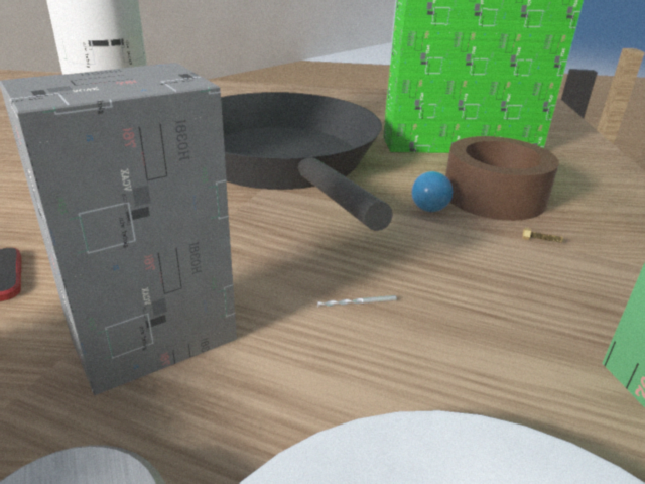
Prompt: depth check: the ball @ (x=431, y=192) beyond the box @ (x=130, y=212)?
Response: Yep.

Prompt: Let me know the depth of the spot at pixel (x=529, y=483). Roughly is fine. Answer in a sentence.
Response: From the lens, the spot at pixel (x=529, y=483) is about 0.26 m away.

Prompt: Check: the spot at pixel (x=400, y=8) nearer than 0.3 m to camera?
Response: Nope.

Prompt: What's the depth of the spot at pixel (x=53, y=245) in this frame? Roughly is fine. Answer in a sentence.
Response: The distance from the camera to the spot at pixel (x=53, y=245) is 0.25 m.

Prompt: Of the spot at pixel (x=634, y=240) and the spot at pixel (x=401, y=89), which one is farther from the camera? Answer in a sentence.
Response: Of the spot at pixel (x=401, y=89) and the spot at pixel (x=634, y=240), the camera is farther from the spot at pixel (x=401, y=89).

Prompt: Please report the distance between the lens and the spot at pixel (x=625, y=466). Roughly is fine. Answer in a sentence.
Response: The camera depth at the spot at pixel (x=625, y=466) is 0.28 m.

